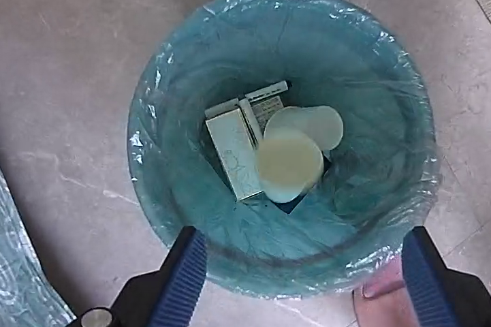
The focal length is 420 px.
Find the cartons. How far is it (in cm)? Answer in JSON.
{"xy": [235, 144], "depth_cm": 50.6}
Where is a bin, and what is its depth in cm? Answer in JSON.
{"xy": [167, 184], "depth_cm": 32.7}
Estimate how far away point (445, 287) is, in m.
0.090
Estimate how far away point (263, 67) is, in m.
0.487
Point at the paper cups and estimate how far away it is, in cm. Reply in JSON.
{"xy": [293, 157], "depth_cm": 44.7}
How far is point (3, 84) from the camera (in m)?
0.496
